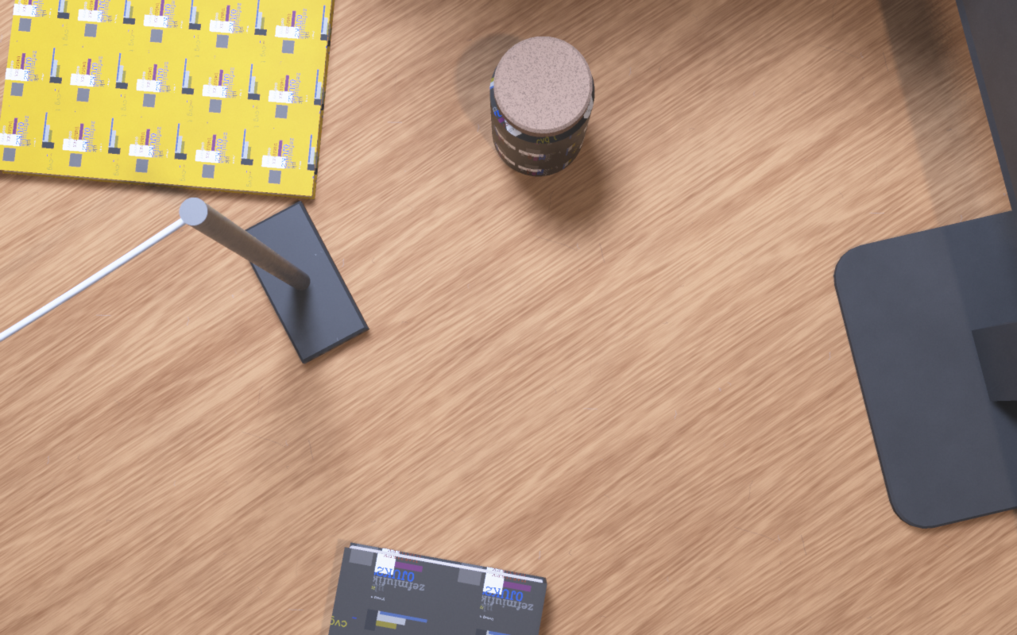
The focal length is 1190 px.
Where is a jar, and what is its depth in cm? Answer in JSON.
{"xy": [540, 105], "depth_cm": 78.9}
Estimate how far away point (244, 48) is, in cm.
91.6
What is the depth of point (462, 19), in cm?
93.4
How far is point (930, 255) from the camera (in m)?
0.909
